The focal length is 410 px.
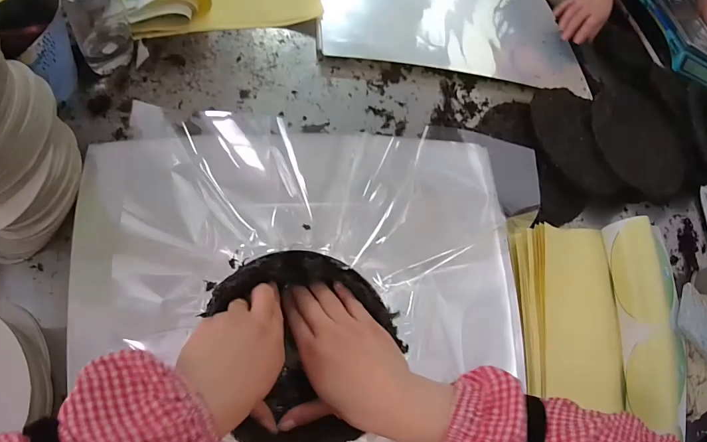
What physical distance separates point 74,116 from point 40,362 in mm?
323

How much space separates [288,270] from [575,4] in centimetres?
70.1

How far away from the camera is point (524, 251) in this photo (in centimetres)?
48.1

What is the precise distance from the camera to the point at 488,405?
0.844ft

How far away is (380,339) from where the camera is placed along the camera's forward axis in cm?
33.1

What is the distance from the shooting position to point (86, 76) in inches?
18.40

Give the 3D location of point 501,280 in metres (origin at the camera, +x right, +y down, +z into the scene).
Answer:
(0.179, 0.069, 0.468)

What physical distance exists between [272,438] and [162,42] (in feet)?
1.740

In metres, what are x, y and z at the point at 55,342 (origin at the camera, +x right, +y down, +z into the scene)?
(-0.326, 0.128, 0.348)

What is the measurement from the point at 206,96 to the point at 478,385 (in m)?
0.457

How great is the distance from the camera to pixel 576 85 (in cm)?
63.4

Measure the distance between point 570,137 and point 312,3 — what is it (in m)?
0.443

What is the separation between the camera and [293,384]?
35.3 cm

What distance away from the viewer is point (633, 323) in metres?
0.495

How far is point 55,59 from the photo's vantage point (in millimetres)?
377

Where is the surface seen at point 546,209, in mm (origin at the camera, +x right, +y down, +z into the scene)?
(270, -20, 530)

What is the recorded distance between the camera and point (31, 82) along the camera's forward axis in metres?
0.286
